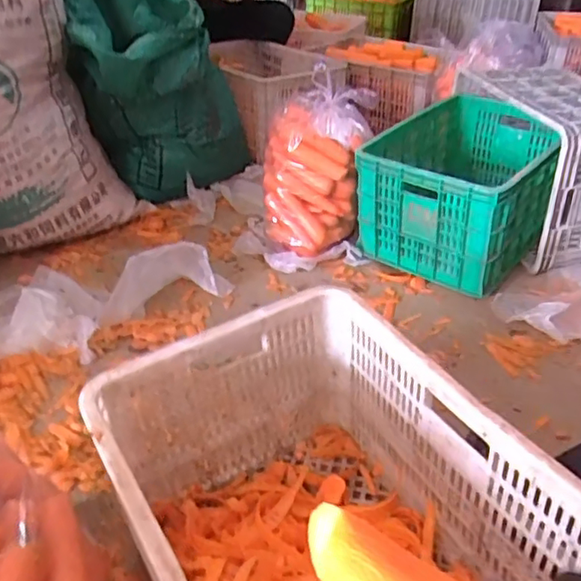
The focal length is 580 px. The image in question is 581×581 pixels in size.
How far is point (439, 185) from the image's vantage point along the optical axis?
1.115 m

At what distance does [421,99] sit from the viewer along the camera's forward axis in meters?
1.830

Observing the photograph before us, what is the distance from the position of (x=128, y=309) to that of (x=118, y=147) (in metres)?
0.508

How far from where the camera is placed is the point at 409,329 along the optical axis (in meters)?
1.128

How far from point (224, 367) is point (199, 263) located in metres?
0.478

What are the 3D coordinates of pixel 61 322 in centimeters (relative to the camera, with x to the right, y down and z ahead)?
(-42.5, 5.9, 114.2)

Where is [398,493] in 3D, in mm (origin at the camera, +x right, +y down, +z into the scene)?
(151, 279, 804)

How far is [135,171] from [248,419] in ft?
3.021

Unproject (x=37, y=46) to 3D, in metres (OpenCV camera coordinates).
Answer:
(-0.520, -0.507, 1.246)

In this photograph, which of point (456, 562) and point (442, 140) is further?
point (442, 140)

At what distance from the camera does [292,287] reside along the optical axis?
1.263m

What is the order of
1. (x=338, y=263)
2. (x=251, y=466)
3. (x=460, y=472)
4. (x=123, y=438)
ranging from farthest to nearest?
(x=338, y=263) → (x=251, y=466) → (x=123, y=438) → (x=460, y=472)

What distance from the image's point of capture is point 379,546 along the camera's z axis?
0.850 feet

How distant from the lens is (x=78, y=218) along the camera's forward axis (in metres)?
1.395

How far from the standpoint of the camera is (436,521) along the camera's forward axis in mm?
753

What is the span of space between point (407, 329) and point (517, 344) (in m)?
0.214

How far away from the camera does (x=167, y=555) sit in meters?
0.507

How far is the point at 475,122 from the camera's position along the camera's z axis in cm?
147.4

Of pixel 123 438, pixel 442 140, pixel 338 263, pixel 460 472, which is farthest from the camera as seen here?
pixel 442 140

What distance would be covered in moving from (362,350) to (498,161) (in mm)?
963

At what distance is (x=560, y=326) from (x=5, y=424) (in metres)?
0.955

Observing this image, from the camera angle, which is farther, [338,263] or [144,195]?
[144,195]

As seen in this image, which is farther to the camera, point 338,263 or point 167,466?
point 338,263
